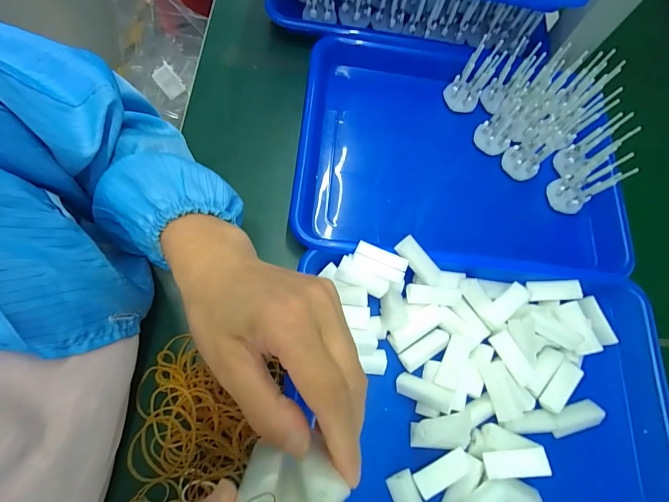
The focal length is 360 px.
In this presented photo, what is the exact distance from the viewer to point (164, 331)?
12.26 inches

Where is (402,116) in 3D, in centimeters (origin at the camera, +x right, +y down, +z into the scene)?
(8.1, -15.9, 42.8)

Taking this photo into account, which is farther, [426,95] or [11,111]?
[426,95]

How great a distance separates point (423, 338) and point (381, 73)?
300 millimetres

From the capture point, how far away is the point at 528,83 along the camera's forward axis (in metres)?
0.41

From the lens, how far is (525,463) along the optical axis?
10.80 inches

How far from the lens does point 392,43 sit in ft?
1.33

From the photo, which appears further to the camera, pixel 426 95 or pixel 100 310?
pixel 426 95

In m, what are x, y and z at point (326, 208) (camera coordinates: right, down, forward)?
(-0.008, -0.042, 0.361)

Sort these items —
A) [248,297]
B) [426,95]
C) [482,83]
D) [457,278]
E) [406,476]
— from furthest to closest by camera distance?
1. [426,95]
2. [482,83]
3. [457,278]
4. [406,476]
5. [248,297]

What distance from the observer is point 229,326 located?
0.18 meters

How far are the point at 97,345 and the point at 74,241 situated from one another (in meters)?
0.07

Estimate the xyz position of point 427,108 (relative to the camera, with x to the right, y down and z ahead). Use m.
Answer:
(0.109, -0.166, 0.421)

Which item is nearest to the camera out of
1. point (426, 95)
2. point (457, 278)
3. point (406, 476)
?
point (406, 476)

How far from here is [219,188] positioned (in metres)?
0.27

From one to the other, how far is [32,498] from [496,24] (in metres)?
0.58

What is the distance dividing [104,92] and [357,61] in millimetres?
270

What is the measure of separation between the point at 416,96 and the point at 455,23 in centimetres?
10.4

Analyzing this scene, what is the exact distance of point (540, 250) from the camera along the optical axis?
379mm

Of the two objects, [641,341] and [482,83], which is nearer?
[641,341]

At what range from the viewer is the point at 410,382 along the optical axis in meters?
0.30

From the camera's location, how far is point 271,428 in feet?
0.54

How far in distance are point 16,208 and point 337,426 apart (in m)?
0.20
